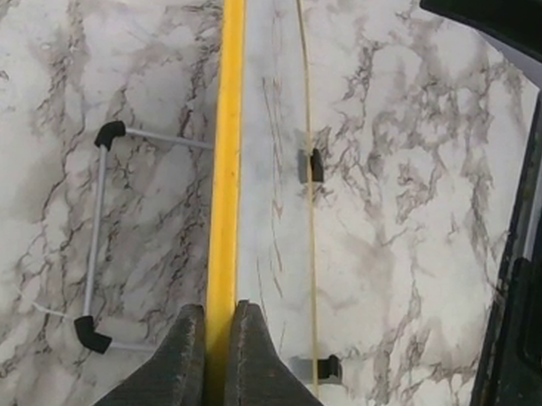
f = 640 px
How distant is the surface at (460, 28) from the surface at (494, 334), in millimetres?
I'd say 366 millimetres.
What's the as-the-crow-flies distance from the surface at (161, 397) to the surface at (508, 164), in millimetres?
That's roughly 645 millimetres.
Camera distance of the surface at (161, 397), in millimetres?
Somewhere near 87 millimetres.
Checking: how far is the surface at (228, 222) from my camera right now, in millimetres?
It's about 150 millimetres away.
The surface at (167, 284) vs the surface at (508, 164): is the first one farther from the camera? (Y/N)
N.
distance from camera to the surface at (427, 387), in millimetres?
482 millimetres from the camera.
what depth is the surface at (460, 28) at
Answer in millimetres.
Roughly 739 millimetres from the viewpoint.
